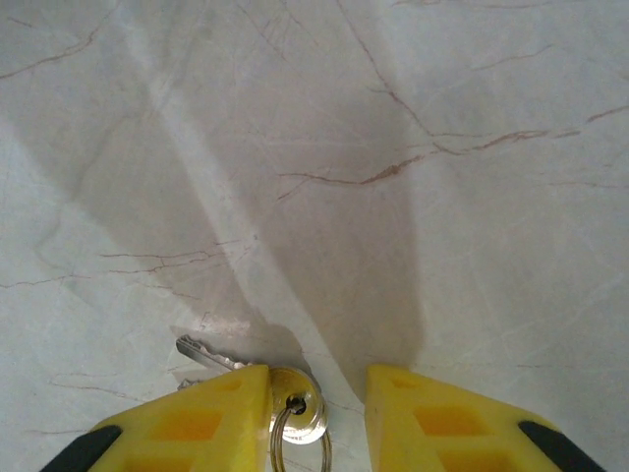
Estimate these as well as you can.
Does the tabletop at (393,197) sit beyond the 0.1 m mark from the camera?
(1) Yes (2) No
=> 2
What's the distance to the surface at (624,287) from the camera position?
(1) 0.075 m (2) 0.132 m (3) 0.232 m
=> 1
0.2 m — is the key at (307,413) closer than that to the camera?
(1) Yes (2) No
=> 1
What is the depth value of the surface at (503,24)?
(1) 0.097 m (2) 0.068 m
=> 2
